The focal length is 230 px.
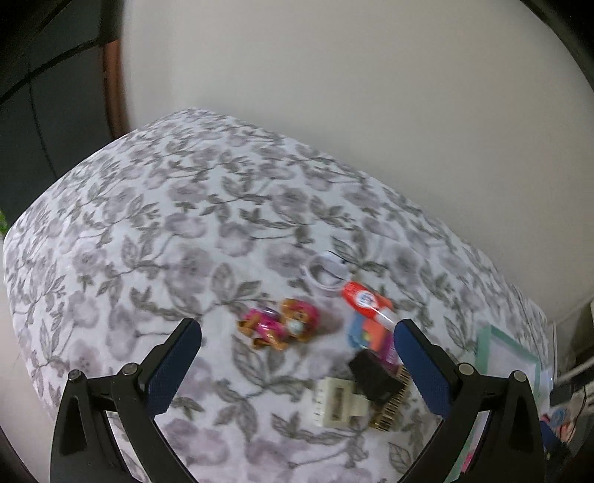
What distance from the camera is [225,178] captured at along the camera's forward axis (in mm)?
373

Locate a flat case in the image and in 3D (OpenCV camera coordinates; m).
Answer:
(339, 406), at (0.042, 0.145, 0.181)

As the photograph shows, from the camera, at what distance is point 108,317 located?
19.9 cm

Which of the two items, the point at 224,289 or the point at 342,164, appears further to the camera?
the point at 342,164

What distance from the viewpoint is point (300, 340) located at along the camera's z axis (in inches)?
9.06

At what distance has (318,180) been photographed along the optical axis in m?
0.413

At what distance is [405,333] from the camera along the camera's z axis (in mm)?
96

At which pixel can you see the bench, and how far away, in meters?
[149, 223], 0.289 meters

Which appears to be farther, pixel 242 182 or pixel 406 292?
pixel 242 182

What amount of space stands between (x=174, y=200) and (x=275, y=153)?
231 millimetres

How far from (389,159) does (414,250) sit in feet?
0.711

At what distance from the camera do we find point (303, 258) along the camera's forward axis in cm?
30.3

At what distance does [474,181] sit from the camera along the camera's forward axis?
34.8 cm

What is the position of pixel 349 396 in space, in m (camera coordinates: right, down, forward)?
(0.052, 0.139, 0.189)

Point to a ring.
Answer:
(326, 273)

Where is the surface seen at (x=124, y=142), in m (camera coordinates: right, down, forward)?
(-0.446, -0.293, 0.412)

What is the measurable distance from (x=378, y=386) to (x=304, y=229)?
0.233 m

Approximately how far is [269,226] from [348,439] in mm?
293

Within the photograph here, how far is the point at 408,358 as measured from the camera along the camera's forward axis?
8.9 centimetres

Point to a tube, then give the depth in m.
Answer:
[365, 301], 0.241 m

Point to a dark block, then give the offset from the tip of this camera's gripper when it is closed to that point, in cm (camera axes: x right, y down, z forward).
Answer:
(375, 375), offset (7.3, 7.4, 4.8)

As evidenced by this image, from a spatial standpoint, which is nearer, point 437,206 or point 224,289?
point 224,289
